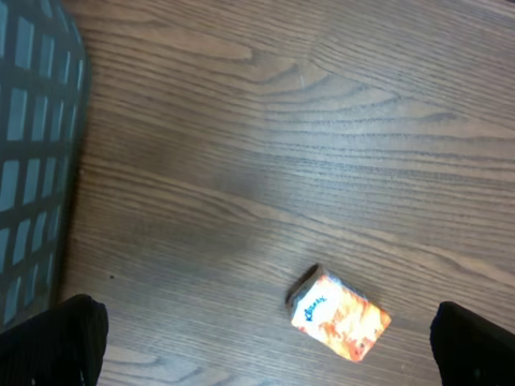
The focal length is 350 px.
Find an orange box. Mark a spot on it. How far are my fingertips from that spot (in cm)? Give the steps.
Where the fingertips would meet: at (262, 317), depth ≈ 9.5 cm
Orange box: at (336, 316), depth ≈ 29.4 cm
Forward = object depth − fingertip depth = 29.4 − 9.5 = 19.9 cm
Right of the fingertips ≈ 6.0 cm
Down from the fingertips ≈ 7.0 cm
Distance = √(forward² + right² + down²) = √(19.9² + 6.0² + 7.0²) = 21.9 cm
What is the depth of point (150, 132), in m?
0.294
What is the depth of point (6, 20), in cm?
15.4
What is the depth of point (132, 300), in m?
0.310
